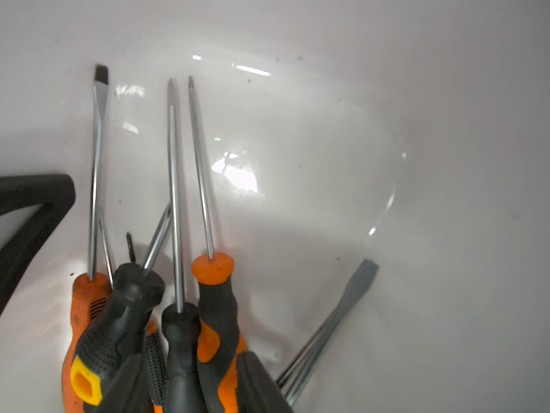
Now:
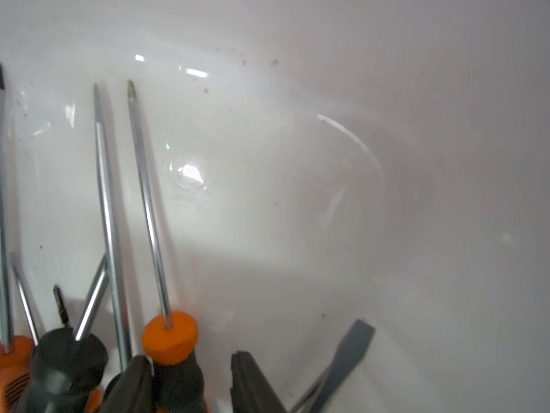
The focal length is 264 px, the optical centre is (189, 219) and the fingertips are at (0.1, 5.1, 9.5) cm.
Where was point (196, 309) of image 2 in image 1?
[233, 251]
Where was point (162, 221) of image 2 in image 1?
[208, 182]
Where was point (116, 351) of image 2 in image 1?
[172, 284]
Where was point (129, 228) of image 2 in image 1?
[186, 187]
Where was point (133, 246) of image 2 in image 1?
[188, 201]
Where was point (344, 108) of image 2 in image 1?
[355, 88]
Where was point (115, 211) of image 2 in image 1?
[178, 171]
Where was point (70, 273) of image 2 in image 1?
[139, 223]
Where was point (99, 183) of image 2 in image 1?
[169, 150]
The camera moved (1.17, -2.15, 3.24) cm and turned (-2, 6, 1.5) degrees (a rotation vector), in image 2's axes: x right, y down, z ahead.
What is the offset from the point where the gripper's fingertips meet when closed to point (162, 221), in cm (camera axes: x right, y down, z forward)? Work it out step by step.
In image 1: (208, 182)
Lens distortion: small, but non-square pixels can throw off triangulation
Depth: about 9.9 cm
Right of the camera = (x - centre x) * depth / focal length = (162 - 189) * 9.9 / 264 = -1.0 cm
Down from the camera = (y - centre y) * depth / focal length = (221 - 219) * 9.9 / 264 = 0.1 cm
From the fingertips = (right, down, depth) - fingertips = (-1.0, 0.1, 9.9) - (0.1, 5.1, 9.5) = (-1.1, -5.0, 0.4) cm
Between the fingers? no
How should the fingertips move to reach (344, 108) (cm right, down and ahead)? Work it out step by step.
In image 1: (355, 88)
Lens distortion: small, but non-square pixels can throw off triangulation
Depth: about 7.5 cm
Right of the camera: about 4.4 cm
Down from the camera: about -2.9 cm
From the fingertips = (right, down, depth) - fingertips = (4.4, -2.9, 7.5) - (0.1, 5.1, 9.5) = (4.3, -8.0, -2.0) cm
Between the fingers? no
